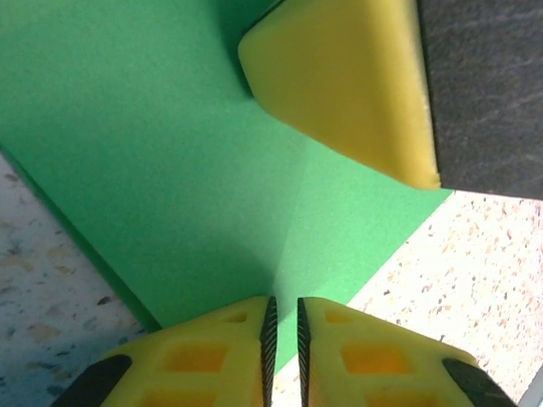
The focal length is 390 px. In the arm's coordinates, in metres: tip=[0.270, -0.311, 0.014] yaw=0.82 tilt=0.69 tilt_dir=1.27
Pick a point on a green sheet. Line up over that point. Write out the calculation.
Green sheet: pixel (203, 206)
Where the gripper would land: (277, 309)
Gap right in the picture ≈ -0.018 m
Gap up in the picture ≈ 0.030 m
Picture right, in the arm's axes = (cos(yaw), sin(yaw)) = (cos(0.82), sin(0.82)) = (0.682, 0.731)
Picture up, in the arm's axes = (-sin(yaw), cos(yaw)) = (-0.731, 0.682)
Move = gap right × picture right + gap up × picture up = -0.018 × (0.682, 0.731) + 0.030 × (-0.731, 0.682) = (-0.034, 0.007) m
New position = tip + move = (0.270, -0.311) + (-0.034, 0.007) = (0.236, -0.304) m
Length of the move = √((-0.034)² + 0.007²) = 0.035 m
Lined up before moving (within 0.02 m)? 0.035 ≥ 0.02, so no
